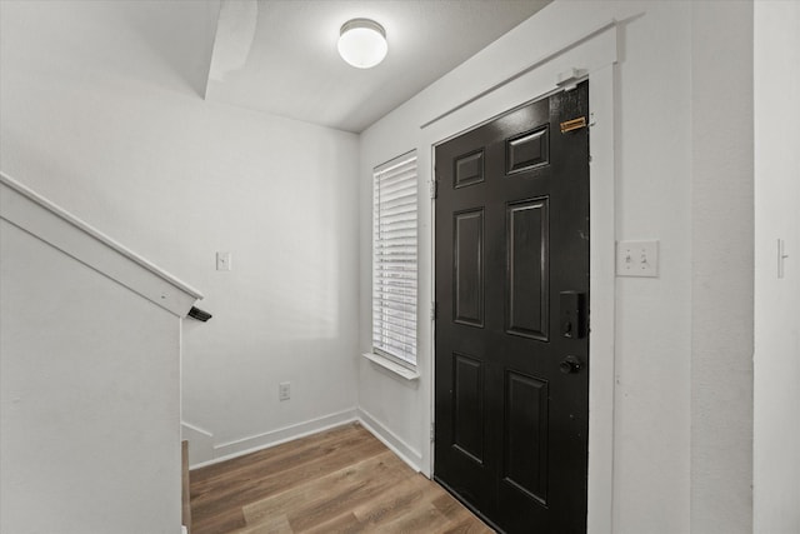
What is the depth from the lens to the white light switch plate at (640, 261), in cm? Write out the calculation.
Edges: (616, 259), (658, 259)
Actual size across the line of sight ≈ 13.9 cm
Size in pixels = 658 - 616 = 42 px
Focal length ≈ 350 px
Depth = focal length × actual size / size in pixels = 350 × 13.9 / 42 = 115.8 cm
